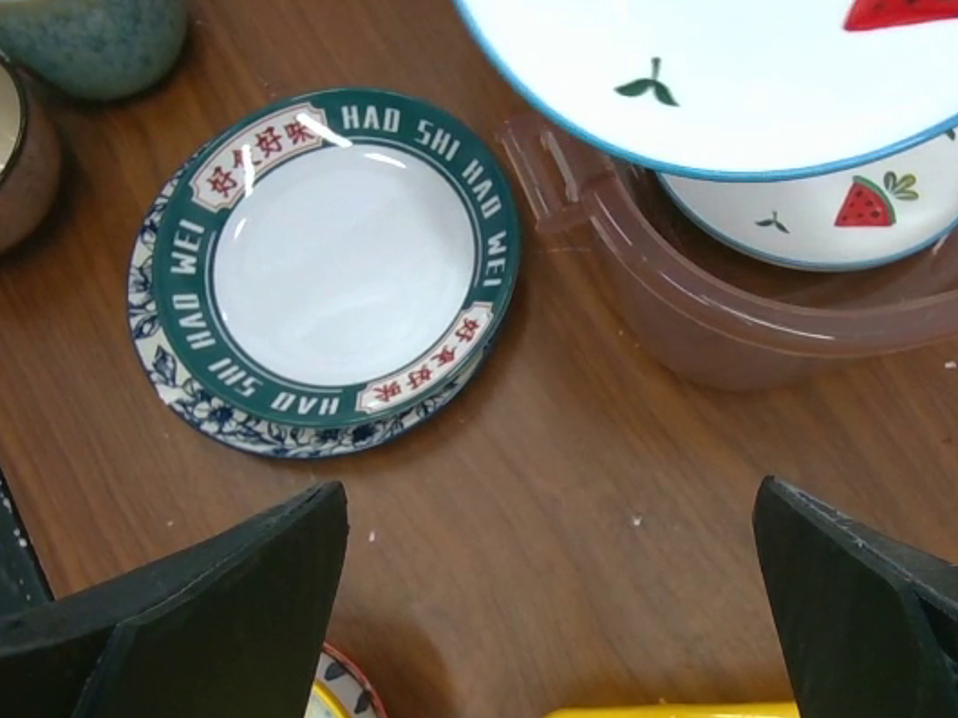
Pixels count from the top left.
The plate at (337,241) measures 8in across.
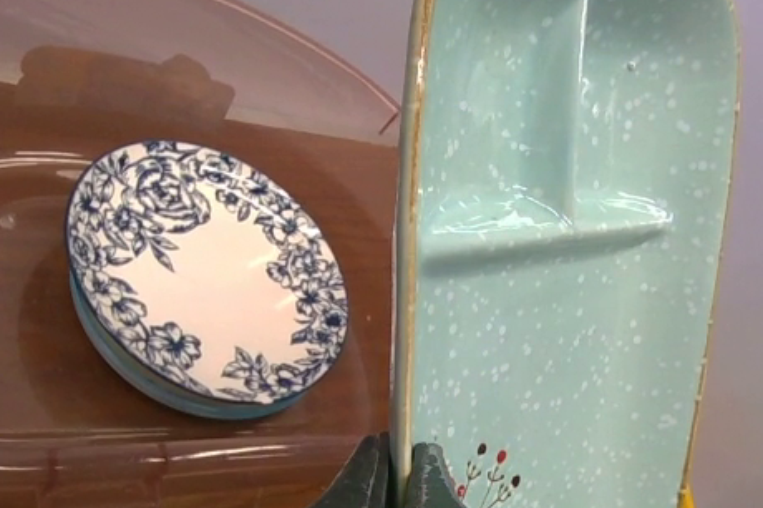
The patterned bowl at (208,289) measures 8in across.
